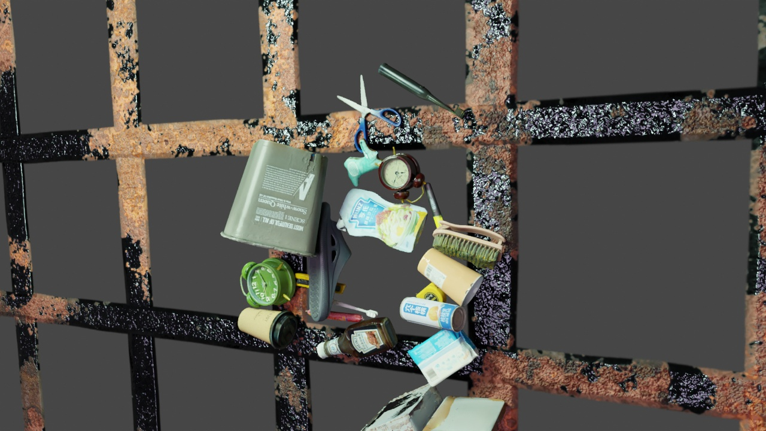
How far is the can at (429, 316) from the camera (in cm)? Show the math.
Opposite edges: (399, 307), (466, 320)
Actual size across the view ≈ 14.1 cm
Size in the image = √((466 - 399)² + (320 - 307)²) = 68 px
Focal length ≈ 550 px
Depth = focal length · actual size / size in the image = 550 · 14.1 / 68 = 114.0 cm
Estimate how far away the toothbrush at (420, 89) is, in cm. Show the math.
Opposite edges: (379, 66), (463, 116)
Actual size across the view ≈ 20.5 cm
Size in the image = √((463 - 379)² + (116 - 66)²) = 98 px
Depth = focal length · actual size / size in the image = 550 · 20.5 / 98 = 115.1 cm
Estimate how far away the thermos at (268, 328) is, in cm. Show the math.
Opposite edges: (242, 310), (294, 337)
Actual size across the view ≈ 14.3 cm
Size in the image = √((294 - 242)² + (337 - 310)²) = 59 px
Depth = focal length · actual size / size in the image = 550 · 14.3 / 59 = 133.3 cm
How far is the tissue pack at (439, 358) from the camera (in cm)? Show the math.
Opposite edges: (420, 370), (469, 338)
Actual size across the view ≈ 12.4 cm
Size in the image = √((469 - 420)² + (370 - 338)²) = 59 px
Depth = focal length · actual size / size in the image = 550 · 12.4 / 59 = 115.6 cm
